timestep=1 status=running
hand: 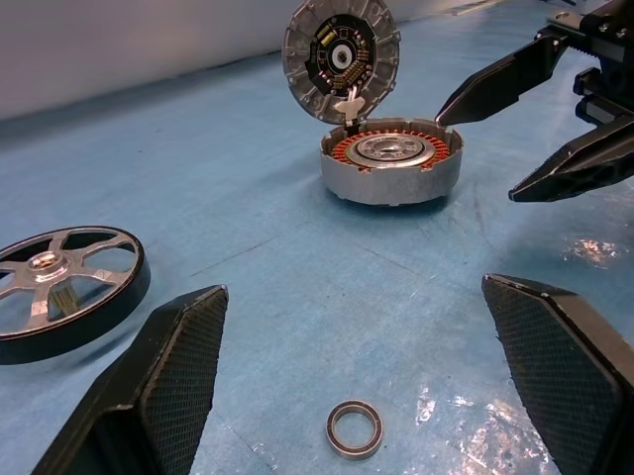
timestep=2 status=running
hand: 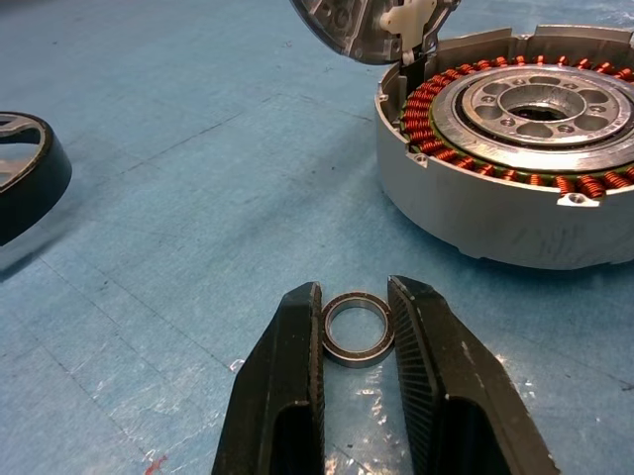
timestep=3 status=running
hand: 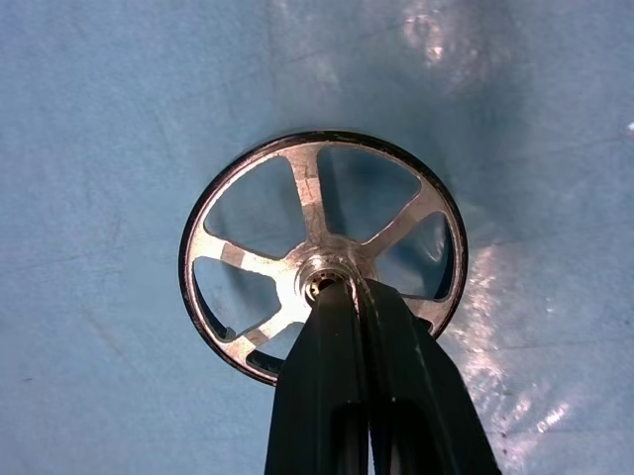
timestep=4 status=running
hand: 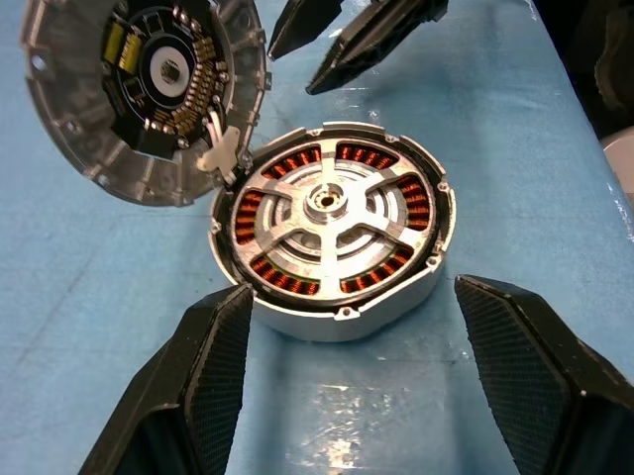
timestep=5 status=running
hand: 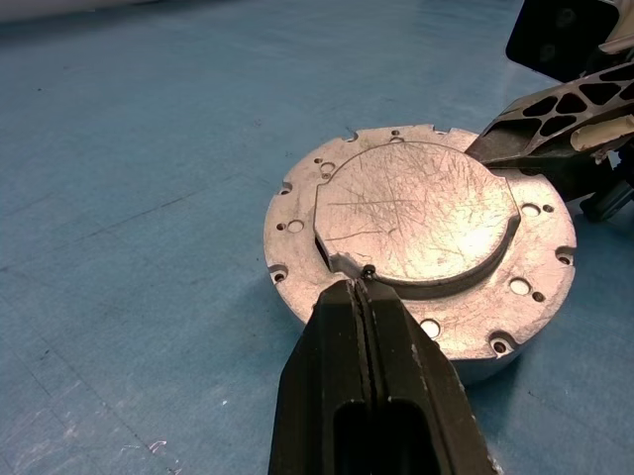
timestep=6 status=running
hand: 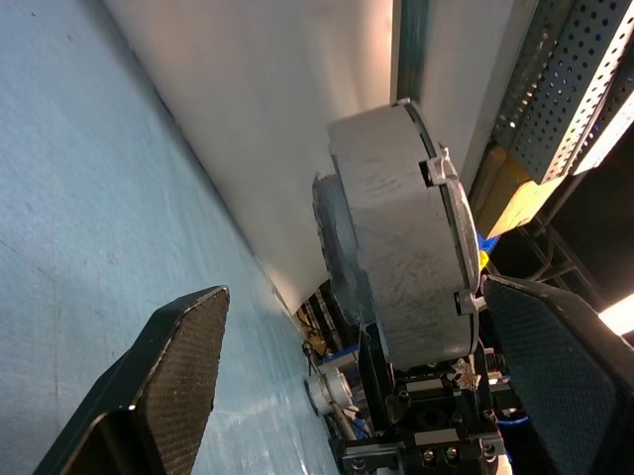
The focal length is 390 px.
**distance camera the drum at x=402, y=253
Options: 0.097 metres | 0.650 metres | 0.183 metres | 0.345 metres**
0.097 metres

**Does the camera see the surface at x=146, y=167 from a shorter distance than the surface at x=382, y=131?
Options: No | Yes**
No

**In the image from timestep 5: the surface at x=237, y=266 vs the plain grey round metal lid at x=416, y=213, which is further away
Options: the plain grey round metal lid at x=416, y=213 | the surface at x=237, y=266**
the surface at x=237, y=266

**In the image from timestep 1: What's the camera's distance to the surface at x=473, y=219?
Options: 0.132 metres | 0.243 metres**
0.243 metres

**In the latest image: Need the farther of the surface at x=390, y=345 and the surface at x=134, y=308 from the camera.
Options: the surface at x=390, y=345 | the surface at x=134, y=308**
the surface at x=134, y=308

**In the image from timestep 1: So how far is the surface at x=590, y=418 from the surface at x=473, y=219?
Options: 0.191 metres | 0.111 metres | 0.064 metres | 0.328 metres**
0.191 metres

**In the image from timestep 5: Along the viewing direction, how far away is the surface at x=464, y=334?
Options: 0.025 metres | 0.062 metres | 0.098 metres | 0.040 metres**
0.098 metres

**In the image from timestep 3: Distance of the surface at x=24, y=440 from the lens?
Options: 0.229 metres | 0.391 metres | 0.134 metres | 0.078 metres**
0.229 metres

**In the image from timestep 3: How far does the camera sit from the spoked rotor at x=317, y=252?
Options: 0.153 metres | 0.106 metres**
0.106 metres

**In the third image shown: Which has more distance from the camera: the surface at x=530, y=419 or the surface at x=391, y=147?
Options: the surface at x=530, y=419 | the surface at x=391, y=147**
the surface at x=530, y=419

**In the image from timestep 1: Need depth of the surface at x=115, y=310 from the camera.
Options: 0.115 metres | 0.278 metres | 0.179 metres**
0.179 metres

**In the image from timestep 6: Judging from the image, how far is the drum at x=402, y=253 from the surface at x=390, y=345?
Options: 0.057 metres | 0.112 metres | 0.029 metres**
0.029 metres

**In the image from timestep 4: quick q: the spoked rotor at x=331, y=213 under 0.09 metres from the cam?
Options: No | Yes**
No

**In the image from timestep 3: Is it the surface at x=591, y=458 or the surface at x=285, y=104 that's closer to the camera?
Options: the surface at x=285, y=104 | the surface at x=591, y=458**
the surface at x=285, y=104

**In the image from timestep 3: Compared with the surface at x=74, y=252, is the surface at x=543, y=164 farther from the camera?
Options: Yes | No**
No

